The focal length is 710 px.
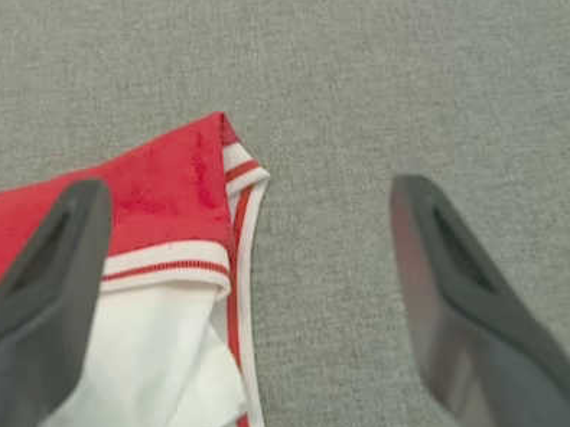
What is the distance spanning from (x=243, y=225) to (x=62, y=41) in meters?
0.130

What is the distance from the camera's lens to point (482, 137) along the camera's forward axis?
263 mm

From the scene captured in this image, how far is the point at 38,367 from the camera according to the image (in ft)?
0.261

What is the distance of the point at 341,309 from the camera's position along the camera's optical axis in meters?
0.228

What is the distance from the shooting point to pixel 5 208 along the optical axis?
0.815ft

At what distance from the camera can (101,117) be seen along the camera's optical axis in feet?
0.903

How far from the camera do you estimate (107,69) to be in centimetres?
29.0

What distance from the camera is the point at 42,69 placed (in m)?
0.292

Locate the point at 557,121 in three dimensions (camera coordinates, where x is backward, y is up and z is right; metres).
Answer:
(-0.267, 0.034, 0.099)

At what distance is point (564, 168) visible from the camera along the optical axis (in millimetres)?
255

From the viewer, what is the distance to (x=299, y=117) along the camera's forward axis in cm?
27.1

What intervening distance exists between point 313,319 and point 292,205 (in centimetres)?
4.3

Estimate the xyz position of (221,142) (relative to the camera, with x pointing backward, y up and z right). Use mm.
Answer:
(-257, 26, -24)

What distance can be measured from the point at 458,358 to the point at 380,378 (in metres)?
0.136

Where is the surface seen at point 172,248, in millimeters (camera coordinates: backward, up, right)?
(-224, -11, -36)
